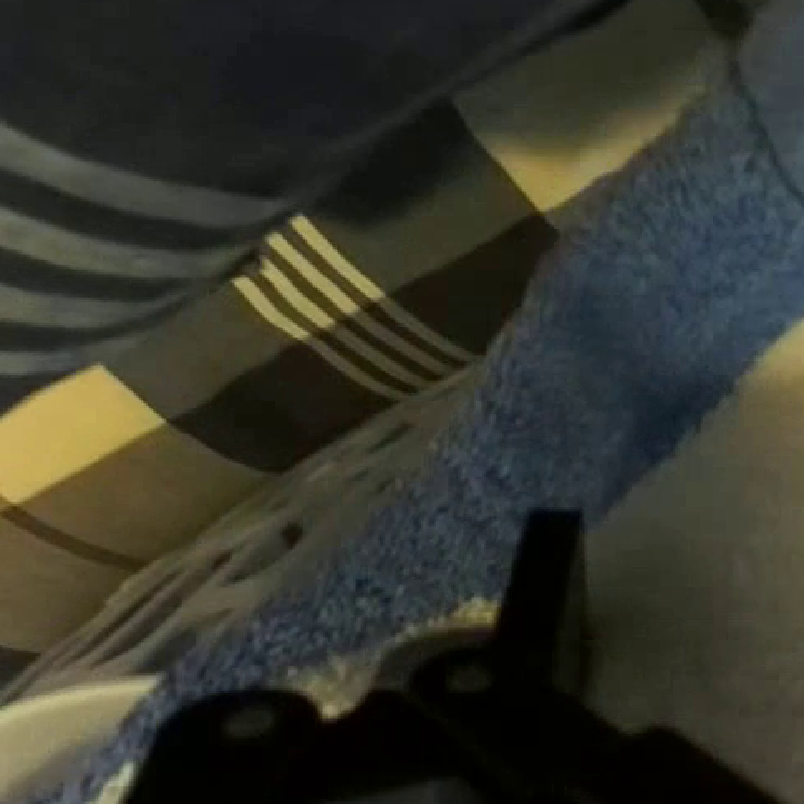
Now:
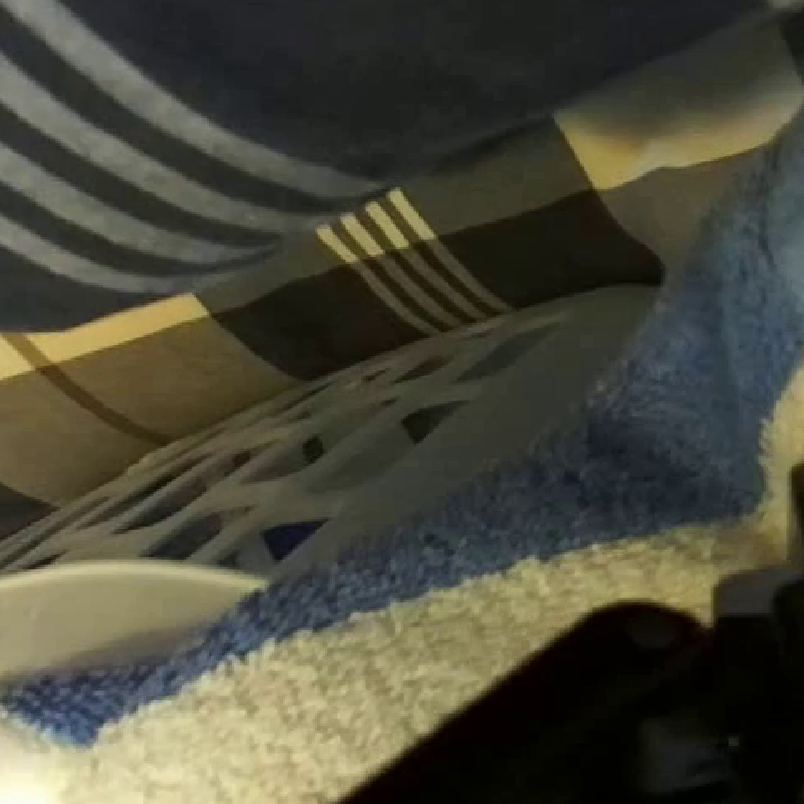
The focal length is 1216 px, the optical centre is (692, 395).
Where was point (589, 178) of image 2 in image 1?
[530, 200]
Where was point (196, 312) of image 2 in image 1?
[148, 418]
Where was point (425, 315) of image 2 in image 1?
[387, 379]
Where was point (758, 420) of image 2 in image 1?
[750, 384]
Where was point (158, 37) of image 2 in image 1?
out of view
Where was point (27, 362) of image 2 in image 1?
out of view
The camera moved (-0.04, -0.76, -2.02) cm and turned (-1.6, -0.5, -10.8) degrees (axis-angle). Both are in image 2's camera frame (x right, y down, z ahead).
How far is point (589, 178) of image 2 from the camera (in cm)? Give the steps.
Match in image 1: (530, 200)
Lens distortion: small
With the camera's turn undone = (530, 200) rotated by (1.6, 0.5, 10.8) degrees = (583, 139)
Disparity in y = 139 - 178 = -39 px
Pixels from centre = 139 - 395 = -256 px
Depth = (focal length · move down - pixels from centre · move ahead) / disparity = (1216 · (-0.76) - (-256) · (-2.02)) / (-39) = (-924.16 - 517.12) / (-39) = -1441.28 / (-39) = 37.0 cm
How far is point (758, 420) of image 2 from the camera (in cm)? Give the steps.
Match in image 1: (750, 384)
Lens distortion: small
With the camera's turn undone = (750, 384) rotated by (1.6, 0.5, 10.8) degrees = (765, 362)
Disparity in y = 362 - 420 = -58 px
Pixels from centre = 362 - 395 = -33 px
Depth = (focal length · move down - pixels from centre · move ahead) / disparity = (1216 · (-0.76) - (-33) · (-2.02)) / (-58) = (-924.16 - 66.66) / (-58) = -990.82 / (-58) = 17.1 cm
